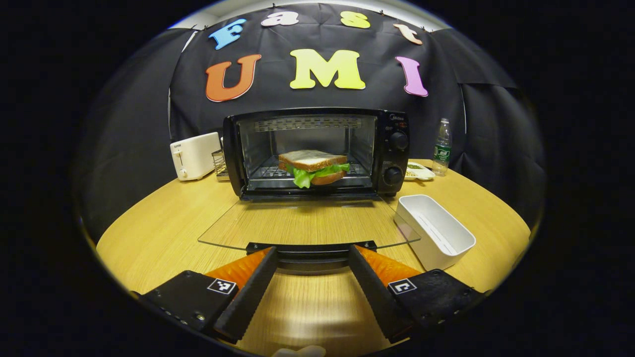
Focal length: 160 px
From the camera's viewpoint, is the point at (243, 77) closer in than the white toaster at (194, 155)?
No
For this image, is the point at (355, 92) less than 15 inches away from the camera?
No
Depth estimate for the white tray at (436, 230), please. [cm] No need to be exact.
I'd estimate 20 centimeters.
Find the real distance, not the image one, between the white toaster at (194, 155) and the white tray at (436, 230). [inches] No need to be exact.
It comes to 27 inches.
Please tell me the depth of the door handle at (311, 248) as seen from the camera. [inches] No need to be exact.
Depth: 6 inches.
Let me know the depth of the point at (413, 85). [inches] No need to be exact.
Somewhere near 22 inches.
